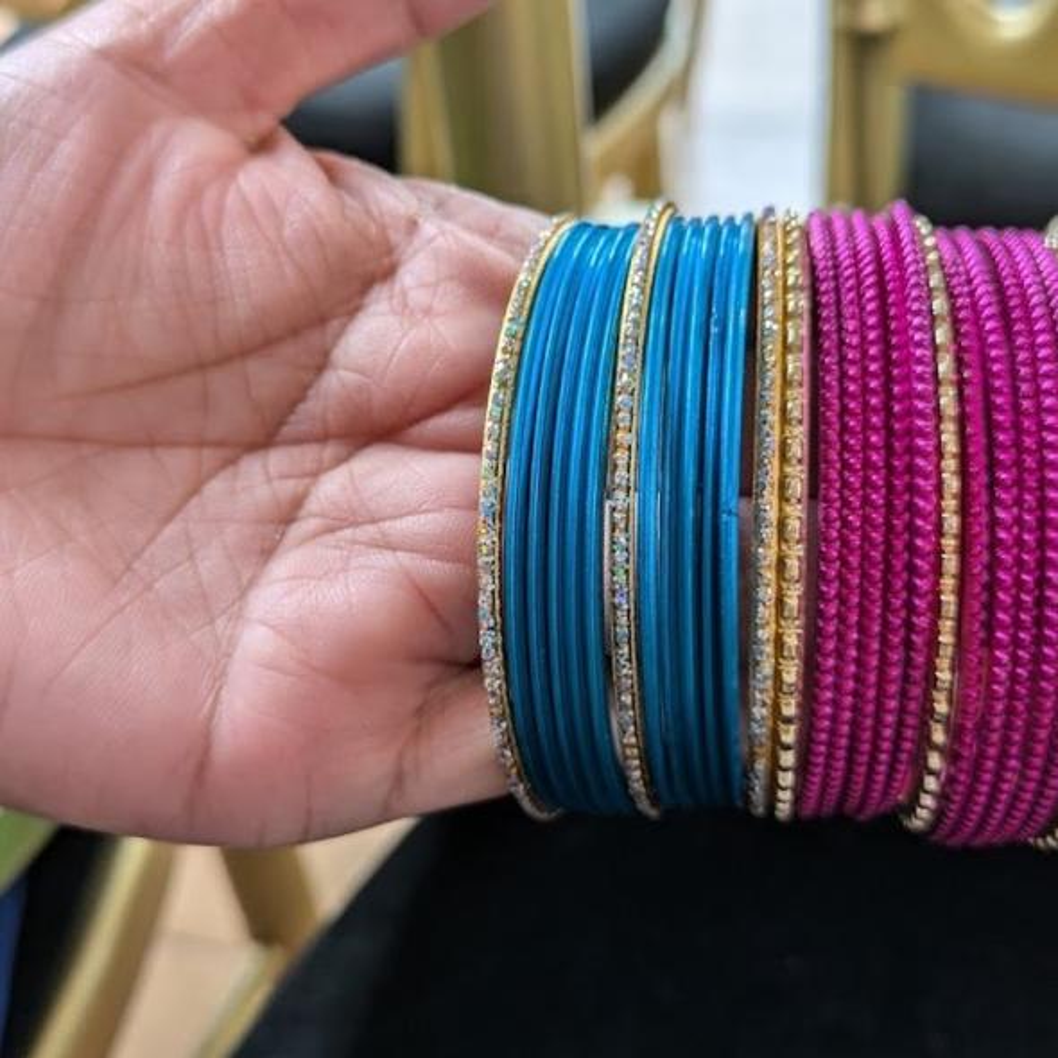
> How far off is the blue bangle @ (x=657, y=529) from whoever took this picture?
(a) 32.9 cm (b) 23.2 cm
b
> Length of the blue bangle @ (x=657, y=529) (longest side)?
(a) 6.3 cm (b) 3.7 cm (c) 11.0 cm (d) 2.1 cm
a
> How big is the textured pink bangle @ (x=1005, y=553) along its longest side?
(a) 6.7 cm (b) 3.9 cm
a
> I need the length of the crystal embellished bangle @ (x=947, y=540).
(a) 11.5 cm (b) 6.5 cm (c) 20.2 cm
b
> How long is the turquoise bangle @ (x=592, y=517) at its longest point?
(a) 6.4 cm (b) 3.2 cm
a
